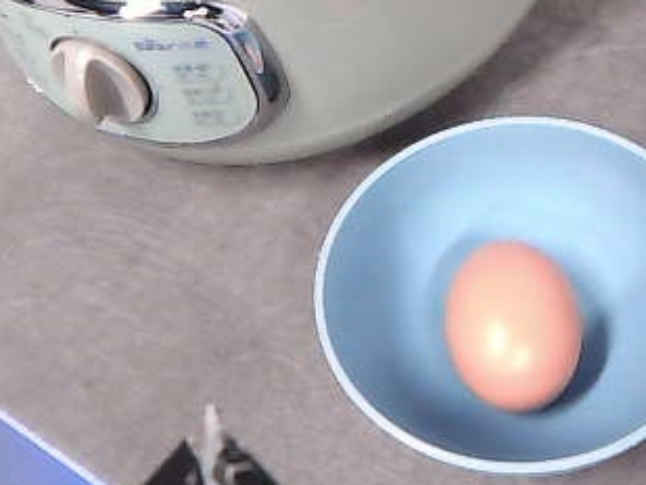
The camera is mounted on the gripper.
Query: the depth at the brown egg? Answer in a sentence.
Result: The scene depth at the brown egg is 0.302 m.
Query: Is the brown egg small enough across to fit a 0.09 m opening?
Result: Yes.
